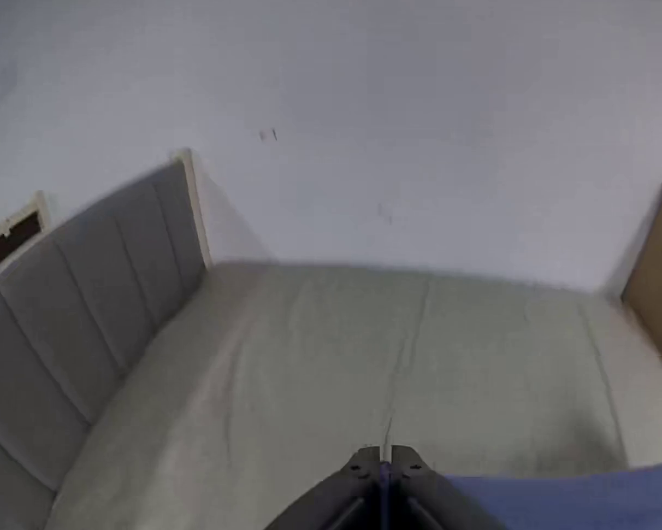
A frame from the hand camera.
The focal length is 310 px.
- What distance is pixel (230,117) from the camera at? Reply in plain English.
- I'd estimate 80.1 cm.
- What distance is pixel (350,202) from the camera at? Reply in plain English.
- I'd estimate 87.7 cm.
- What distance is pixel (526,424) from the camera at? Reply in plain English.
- I'd estimate 43.4 cm.
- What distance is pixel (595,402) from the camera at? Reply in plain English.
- I'd estimate 44.2 cm.
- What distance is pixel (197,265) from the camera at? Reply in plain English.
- I'd estimate 94.8 cm.
